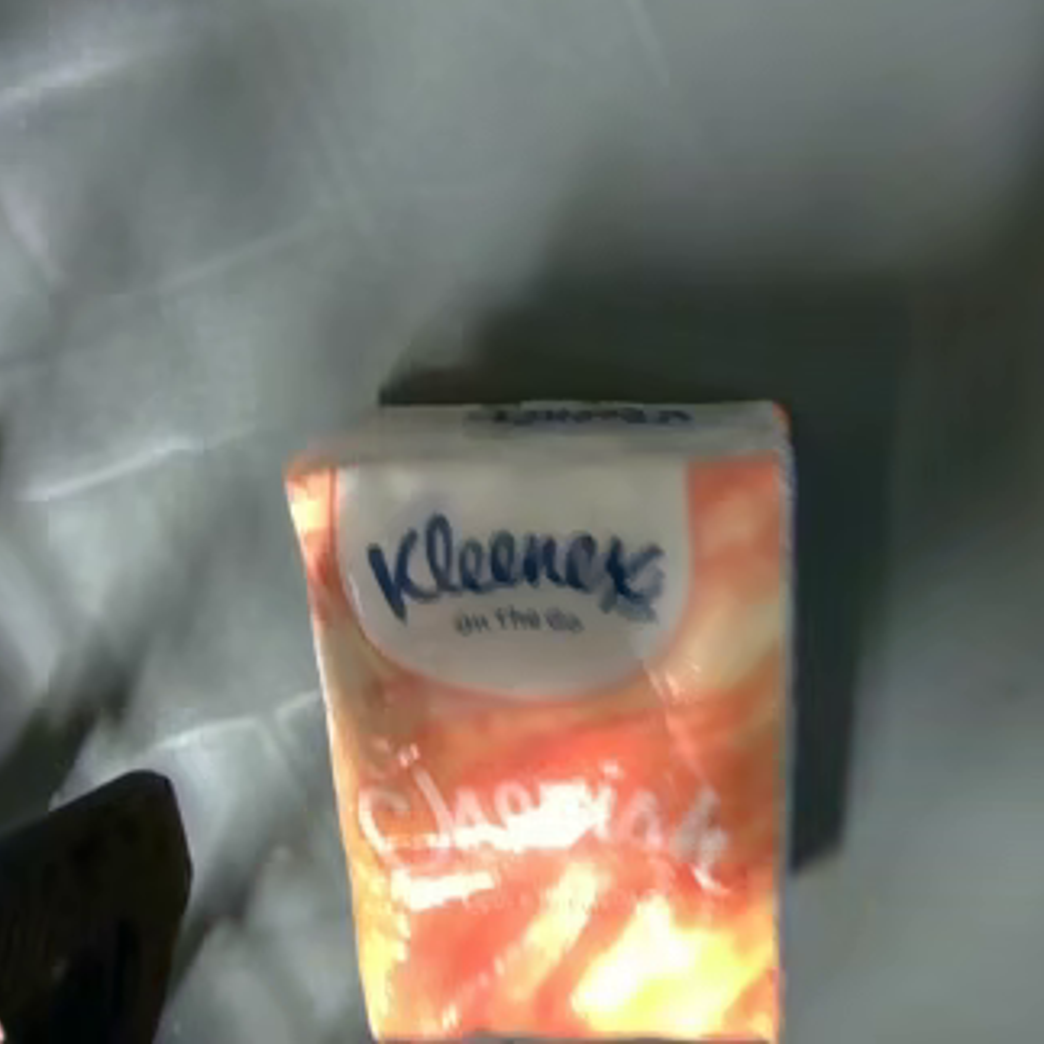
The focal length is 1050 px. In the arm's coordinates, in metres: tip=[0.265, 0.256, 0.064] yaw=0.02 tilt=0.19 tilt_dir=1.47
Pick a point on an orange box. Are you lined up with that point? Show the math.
Orange box: at (544, 541)
Going straight down, the gripper lands at: (665, 769)
Error right in the image ~ -0.012 m
Error up in the image ~ 0.024 m
Image right, in the arm's axes = (cos(yaw), sin(yaw)) = (cos(0.02), sin(0.02)) = (1.000, 0.020)
Image up, in the arm's axes = (-sin(yaw), cos(yaw)) = (-0.020, 1.000)
Move = error right * image right + error up * image up = -0.012 * (1.000, 0.020) + 0.024 * (-0.020, 1.000) = (-0.012, 0.024) m
Goal = tip + move = (0.265, 0.256) + (-0.012, 0.024) = (0.253, 0.280) m
Distance to move = sqrt((-0.012)**2 + 0.024**2) = 0.027 m
Lined up (within 0.02 m)? 0.027 >= 0.02, so no
